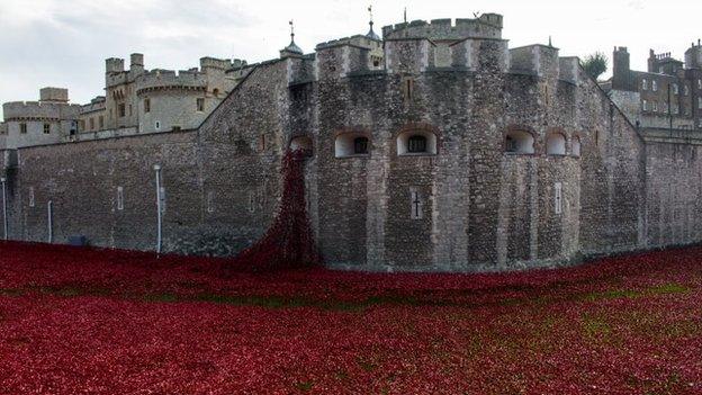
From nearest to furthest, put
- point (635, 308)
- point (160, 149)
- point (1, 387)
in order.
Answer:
point (1, 387)
point (635, 308)
point (160, 149)

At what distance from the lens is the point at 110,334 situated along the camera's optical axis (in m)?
13.4

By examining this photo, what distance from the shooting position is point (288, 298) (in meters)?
17.6

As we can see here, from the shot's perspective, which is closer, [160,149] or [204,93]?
[160,149]

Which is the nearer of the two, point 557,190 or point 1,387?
point 1,387

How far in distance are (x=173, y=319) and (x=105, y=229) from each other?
19.2 m

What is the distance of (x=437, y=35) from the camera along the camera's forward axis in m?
26.3

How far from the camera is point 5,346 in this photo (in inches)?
484

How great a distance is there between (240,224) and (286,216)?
3896mm

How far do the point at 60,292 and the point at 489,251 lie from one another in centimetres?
1375

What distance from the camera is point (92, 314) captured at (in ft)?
50.6

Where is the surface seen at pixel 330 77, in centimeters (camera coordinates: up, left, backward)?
(423, 73, -2227)

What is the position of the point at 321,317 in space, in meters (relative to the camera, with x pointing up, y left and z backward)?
(-2.83, 0.70, -14.92)

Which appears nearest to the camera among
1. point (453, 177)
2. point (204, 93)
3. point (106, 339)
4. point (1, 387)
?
point (1, 387)

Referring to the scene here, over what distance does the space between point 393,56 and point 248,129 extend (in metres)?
7.31

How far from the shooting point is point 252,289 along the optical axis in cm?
1889

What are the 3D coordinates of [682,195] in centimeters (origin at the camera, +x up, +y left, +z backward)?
(11, -1638, -3136)

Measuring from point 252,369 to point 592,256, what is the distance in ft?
62.2

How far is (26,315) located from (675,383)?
46.1ft

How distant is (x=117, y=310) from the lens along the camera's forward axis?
1602 centimetres

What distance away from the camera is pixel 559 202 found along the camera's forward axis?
76.2ft

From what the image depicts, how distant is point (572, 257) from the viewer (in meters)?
23.9

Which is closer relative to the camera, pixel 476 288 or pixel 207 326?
pixel 207 326
